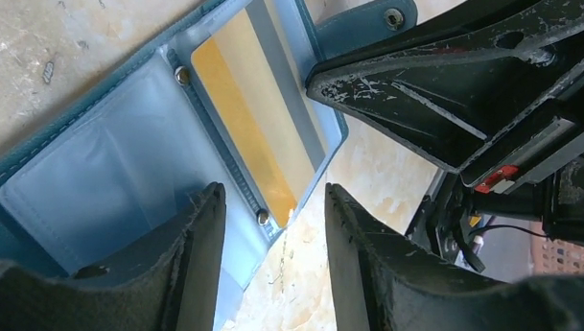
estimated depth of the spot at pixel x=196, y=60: 14cm
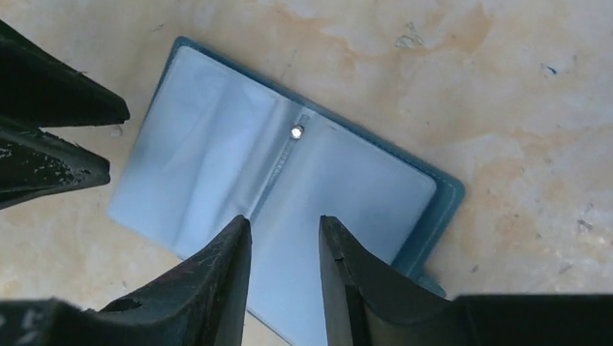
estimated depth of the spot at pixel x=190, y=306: 7cm
